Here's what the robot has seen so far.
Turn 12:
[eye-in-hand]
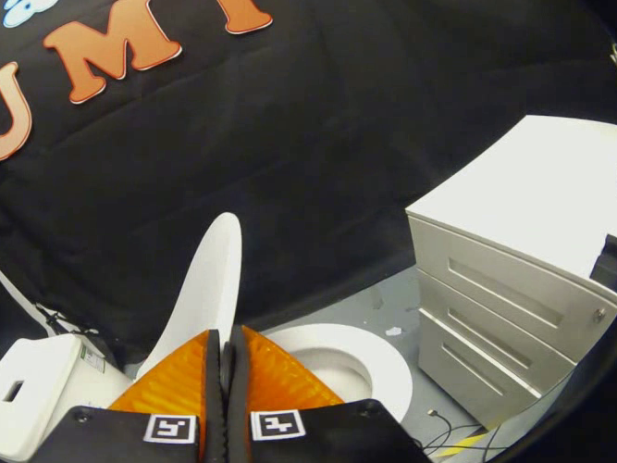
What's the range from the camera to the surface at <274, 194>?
44.3 in
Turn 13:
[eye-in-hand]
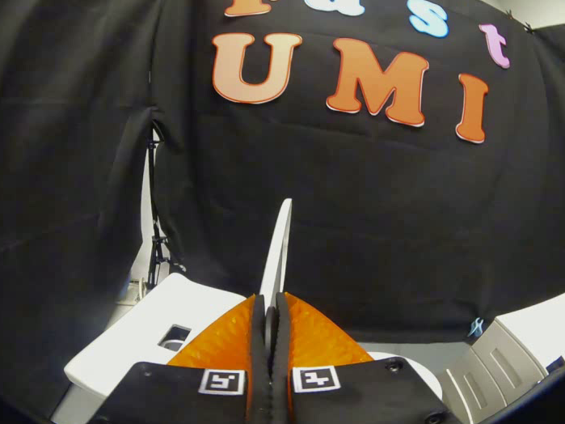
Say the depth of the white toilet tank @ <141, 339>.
14.9 in
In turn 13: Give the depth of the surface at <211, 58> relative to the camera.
37.6 in
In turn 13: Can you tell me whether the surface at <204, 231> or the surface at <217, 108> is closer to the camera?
the surface at <217, 108>
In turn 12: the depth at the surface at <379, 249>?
57.3 in
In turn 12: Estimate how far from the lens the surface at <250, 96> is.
36.2 in
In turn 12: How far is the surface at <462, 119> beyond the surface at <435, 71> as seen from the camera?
7.1 in
